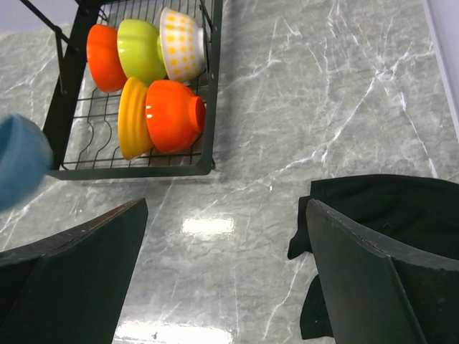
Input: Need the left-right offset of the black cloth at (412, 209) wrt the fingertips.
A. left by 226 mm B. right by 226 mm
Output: B
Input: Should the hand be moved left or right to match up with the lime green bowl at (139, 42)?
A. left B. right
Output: A
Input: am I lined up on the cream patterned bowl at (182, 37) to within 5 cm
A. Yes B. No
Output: B
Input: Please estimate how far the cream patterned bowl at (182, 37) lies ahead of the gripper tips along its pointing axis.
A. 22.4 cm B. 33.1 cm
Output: B
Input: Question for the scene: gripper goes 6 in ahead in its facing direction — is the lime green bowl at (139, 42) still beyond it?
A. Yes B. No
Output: A
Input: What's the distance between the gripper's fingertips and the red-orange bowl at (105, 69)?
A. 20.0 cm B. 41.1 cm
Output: B
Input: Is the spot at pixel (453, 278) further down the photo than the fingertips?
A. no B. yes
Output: B
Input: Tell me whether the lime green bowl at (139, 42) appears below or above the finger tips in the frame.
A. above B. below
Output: A
